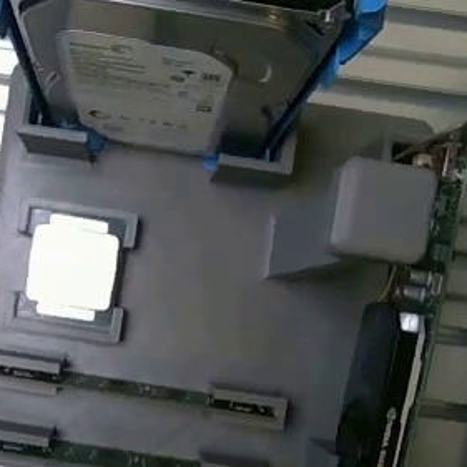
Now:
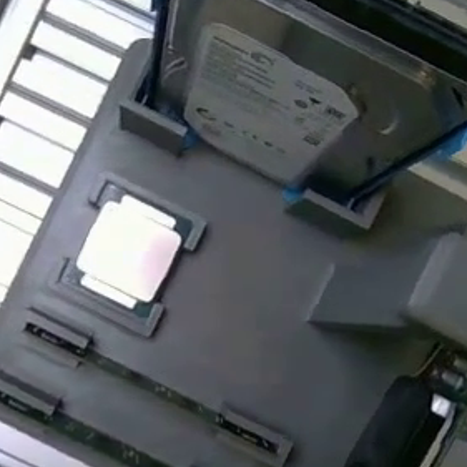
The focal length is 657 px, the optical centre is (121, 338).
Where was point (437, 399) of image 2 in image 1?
[405, 317]
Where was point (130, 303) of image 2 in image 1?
[90, 316]
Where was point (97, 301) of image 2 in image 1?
[58, 324]
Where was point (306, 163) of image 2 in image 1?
[210, 131]
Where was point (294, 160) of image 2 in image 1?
[198, 131]
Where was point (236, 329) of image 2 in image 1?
[200, 308]
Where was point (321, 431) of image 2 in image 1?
[313, 379]
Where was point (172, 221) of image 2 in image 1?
[105, 226]
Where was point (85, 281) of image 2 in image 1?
[40, 309]
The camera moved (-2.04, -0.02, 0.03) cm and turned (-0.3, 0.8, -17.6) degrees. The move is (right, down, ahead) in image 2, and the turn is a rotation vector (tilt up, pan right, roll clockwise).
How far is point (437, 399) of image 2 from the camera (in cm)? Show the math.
In image 1: (405, 317)
Lens distortion: small
With the camera's turn undone = (405, 317) rotated by (0.3, -0.8, 17.6) degrees = (388, 399)
Shift in x = 388 - 437 = -49 px
Pixels from centre = 388 - 121 = 267 px
Depth = (focal length × move right - pixels from centre × move ahead) / shift = (657 × (-2.04) - 267 × 0.03) / (-49) = (-1340.28 - 8.01) / (-49) = -1348.29 / (-49) = 27.5 cm
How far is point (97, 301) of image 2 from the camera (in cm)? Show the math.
In image 1: (58, 324)
Lens distortion: small
With the camera's turn undone = (58, 324) rotated by (0.3, -0.8, 17.6) degrees = (57, 301)
Shift in x = 57 - 97 = -40 px
Pixels from centre = 57 - 121 = -64 px
Depth = (focal length × move right - pixels from centre × move ahead) / shift = (657 × (-2.04) - (-64) × 0.03) / (-40) = (-1340.28 - (-1.92)) / (-40) = -1338.36 / (-40) = 33.5 cm
